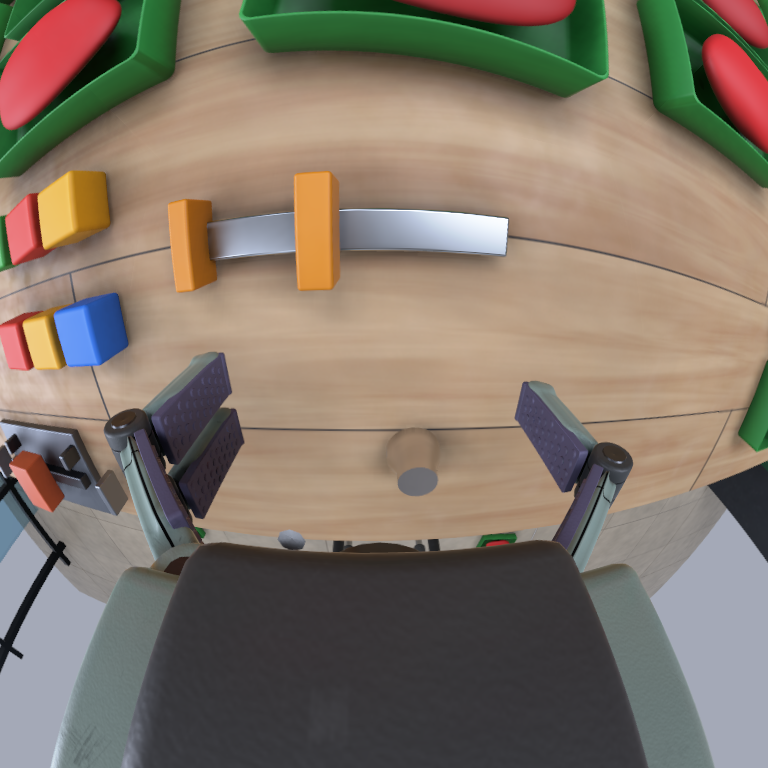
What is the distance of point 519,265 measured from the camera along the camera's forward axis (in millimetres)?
204

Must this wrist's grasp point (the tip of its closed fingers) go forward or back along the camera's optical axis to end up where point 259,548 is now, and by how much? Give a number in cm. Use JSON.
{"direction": "back", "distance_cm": 11.1}

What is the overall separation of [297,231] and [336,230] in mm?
24

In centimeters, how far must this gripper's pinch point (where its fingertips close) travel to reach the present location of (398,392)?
11.4

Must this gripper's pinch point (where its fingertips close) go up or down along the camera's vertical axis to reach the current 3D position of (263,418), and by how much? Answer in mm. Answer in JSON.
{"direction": "down", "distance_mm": 21}

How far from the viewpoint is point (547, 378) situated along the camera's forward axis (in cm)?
24.4

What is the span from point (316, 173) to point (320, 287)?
55 millimetres

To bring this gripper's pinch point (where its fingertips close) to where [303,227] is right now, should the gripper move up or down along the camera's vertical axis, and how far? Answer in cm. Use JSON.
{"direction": "up", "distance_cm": 7.9}

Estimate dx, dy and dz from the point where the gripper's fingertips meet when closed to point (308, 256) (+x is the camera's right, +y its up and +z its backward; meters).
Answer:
(-0.032, 0.066, -0.012)

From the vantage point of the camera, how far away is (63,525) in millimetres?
1765

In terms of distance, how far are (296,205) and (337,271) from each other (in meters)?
0.043

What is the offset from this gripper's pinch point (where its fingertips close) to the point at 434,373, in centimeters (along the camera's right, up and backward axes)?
(4.0, 1.4, -10.7)

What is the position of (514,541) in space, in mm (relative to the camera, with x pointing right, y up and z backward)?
(743, -897, -1642)

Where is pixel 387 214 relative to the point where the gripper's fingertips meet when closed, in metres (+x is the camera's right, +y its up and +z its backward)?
(0.005, 0.103, -0.040)

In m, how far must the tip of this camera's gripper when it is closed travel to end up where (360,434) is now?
0.135

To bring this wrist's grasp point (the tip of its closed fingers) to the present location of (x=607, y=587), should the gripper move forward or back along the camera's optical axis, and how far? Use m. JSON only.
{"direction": "back", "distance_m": 0.099}

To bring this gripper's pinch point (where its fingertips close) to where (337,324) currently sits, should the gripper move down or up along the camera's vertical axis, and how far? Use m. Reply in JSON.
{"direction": "up", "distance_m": 0.047}

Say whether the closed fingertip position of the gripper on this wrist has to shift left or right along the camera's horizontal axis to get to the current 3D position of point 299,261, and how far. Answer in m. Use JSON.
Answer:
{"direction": "left", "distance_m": 0.037}

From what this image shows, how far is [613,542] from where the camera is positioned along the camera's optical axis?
185.1cm

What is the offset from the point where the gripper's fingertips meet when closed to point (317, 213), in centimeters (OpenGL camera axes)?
(-2.7, 8.4, -0.3)
